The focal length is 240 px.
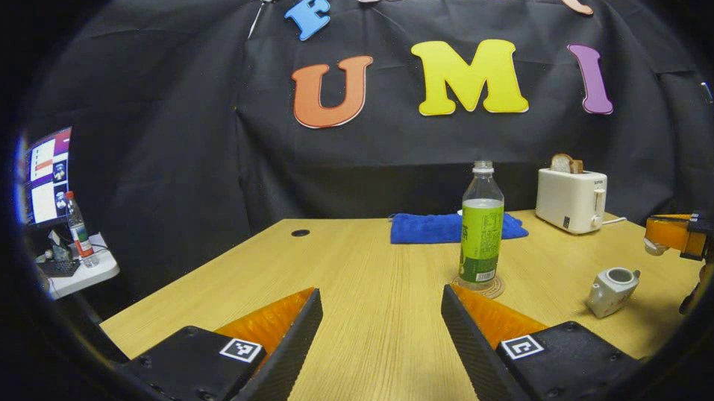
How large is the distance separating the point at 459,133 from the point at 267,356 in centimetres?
68.9

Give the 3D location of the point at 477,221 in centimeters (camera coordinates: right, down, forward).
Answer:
(15.7, 3.3, 28.4)

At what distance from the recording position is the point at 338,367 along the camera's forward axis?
18.3 cm

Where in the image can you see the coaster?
[478, 288]

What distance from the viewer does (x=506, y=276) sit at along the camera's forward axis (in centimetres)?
30.5

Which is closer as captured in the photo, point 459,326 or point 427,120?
point 459,326

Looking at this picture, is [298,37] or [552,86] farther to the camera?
[298,37]

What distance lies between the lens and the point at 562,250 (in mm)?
335

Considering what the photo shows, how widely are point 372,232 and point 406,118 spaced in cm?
38.3

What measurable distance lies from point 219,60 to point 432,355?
3.760 ft

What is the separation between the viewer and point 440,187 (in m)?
0.653

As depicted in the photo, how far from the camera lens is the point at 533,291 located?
0.246 m

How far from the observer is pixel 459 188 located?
637 mm

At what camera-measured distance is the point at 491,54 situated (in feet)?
1.710

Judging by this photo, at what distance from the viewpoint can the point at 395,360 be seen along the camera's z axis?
0.619 ft

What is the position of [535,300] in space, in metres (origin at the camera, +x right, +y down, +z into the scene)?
(0.235, 0.157, 0.228)

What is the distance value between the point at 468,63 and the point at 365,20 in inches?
17.01

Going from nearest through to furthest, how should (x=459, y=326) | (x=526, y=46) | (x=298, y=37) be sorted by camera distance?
(x=459, y=326), (x=526, y=46), (x=298, y=37)
